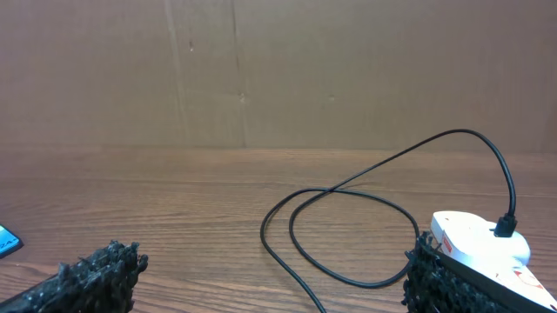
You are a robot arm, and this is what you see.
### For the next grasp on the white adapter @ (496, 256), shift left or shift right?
right

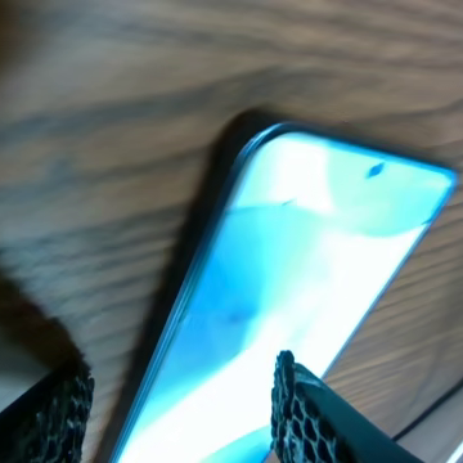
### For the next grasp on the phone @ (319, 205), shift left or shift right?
right

